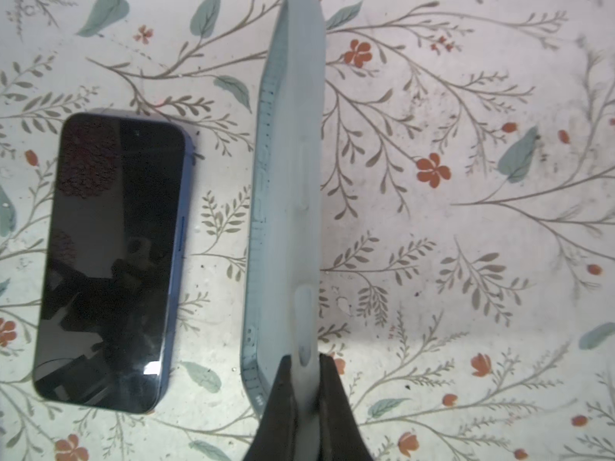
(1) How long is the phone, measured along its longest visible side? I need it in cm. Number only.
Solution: 14.8
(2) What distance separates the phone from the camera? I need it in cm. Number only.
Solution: 14.0
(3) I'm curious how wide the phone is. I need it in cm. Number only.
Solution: 7.4
